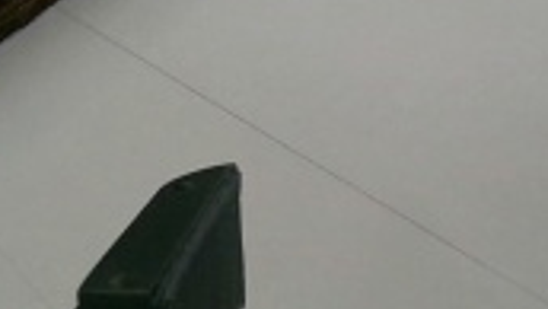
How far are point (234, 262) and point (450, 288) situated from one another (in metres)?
0.107

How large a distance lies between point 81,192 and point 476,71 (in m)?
0.150

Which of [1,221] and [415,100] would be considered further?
[1,221]

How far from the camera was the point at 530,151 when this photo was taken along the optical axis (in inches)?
8.21

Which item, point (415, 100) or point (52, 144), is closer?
point (415, 100)

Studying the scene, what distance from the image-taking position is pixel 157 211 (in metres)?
0.089

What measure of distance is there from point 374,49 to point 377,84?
0.020 metres

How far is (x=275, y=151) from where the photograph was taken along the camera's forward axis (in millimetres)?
246

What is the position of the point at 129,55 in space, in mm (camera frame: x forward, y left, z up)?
(314, 61, 43)

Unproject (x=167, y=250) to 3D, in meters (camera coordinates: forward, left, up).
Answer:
(0.079, 0.012, -0.011)

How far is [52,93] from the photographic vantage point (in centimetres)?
31.3

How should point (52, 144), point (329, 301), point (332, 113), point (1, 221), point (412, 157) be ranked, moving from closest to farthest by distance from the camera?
1. point (329, 301)
2. point (412, 157)
3. point (332, 113)
4. point (1, 221)
5. point (52, 144)

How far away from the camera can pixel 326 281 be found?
20.4 centimetres

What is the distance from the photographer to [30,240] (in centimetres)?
25.8

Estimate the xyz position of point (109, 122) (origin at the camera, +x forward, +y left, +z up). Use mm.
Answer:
(288, 64, 12)

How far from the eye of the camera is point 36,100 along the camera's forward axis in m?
0.314

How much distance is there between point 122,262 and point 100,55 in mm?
257

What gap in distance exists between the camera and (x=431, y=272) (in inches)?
7.63

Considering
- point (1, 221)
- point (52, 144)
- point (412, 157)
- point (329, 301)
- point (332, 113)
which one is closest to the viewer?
point (329, 301)

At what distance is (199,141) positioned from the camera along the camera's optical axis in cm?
26.3

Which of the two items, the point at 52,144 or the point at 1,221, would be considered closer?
the point at 1,221

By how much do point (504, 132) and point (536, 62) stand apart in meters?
0.034
